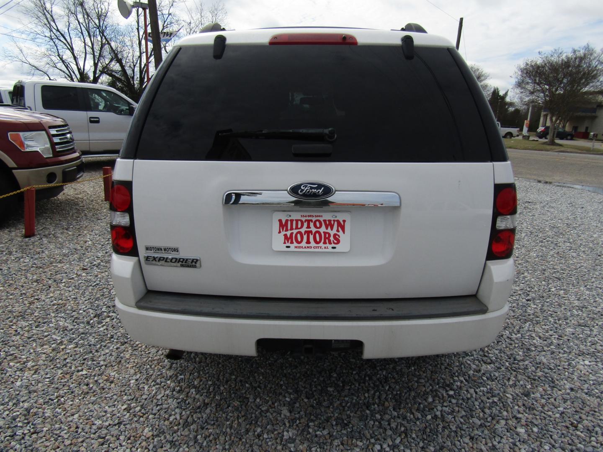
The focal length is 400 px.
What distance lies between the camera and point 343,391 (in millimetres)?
2348

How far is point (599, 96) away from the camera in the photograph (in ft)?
107

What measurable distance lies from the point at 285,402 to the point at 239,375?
1.24 ft

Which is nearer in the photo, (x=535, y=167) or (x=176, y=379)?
(x=176, y=379)

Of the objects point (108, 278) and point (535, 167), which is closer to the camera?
point (108, 278)

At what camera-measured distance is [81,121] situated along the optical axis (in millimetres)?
9727

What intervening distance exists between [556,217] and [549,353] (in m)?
5.13

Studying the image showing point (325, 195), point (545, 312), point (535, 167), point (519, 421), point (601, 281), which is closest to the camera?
point (325, 195)

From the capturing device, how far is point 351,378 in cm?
247

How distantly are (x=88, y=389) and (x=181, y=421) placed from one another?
67cm

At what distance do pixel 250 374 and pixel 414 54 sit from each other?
6.65ft

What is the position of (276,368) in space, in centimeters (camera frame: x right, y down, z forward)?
(-16, 91, 256)

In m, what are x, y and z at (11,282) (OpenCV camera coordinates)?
(-2.77, 0.54, 3.83)

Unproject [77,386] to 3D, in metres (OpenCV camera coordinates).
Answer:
(-1.33, 0.95, 2.38)

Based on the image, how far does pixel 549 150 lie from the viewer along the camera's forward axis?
93.9ft

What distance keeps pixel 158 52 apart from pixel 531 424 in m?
12.6

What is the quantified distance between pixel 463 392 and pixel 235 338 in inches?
57.1

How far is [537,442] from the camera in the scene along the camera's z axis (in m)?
2.00

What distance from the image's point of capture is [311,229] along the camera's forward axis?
1.83 meters

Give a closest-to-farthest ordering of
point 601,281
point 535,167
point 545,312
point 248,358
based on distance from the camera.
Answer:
point 248,358 → point 545,312 → point 601,281 → point 535,167

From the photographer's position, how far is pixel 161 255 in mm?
1874

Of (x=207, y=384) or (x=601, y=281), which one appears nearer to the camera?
(x=207, y=384)

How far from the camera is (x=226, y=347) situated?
1.85 m
